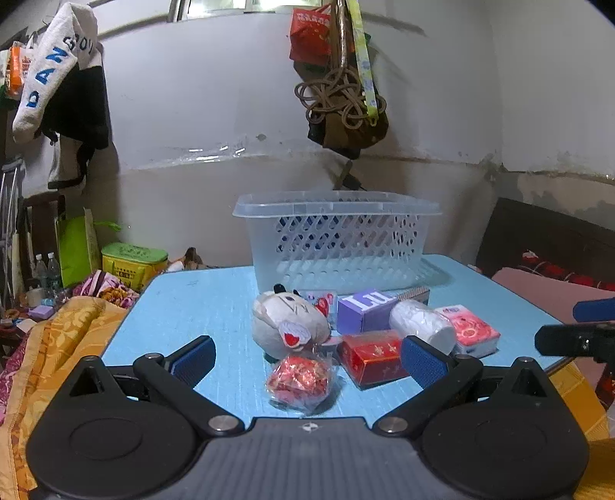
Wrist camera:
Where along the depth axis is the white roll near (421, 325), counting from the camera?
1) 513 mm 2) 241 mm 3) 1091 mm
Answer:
2
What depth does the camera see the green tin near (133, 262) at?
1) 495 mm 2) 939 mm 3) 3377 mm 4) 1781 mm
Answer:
2
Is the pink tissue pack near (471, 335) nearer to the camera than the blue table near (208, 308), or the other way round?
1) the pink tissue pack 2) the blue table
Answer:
1
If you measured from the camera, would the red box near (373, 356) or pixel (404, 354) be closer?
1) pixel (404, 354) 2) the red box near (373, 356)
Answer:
1
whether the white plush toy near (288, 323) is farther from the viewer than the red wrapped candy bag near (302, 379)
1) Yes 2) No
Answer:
1
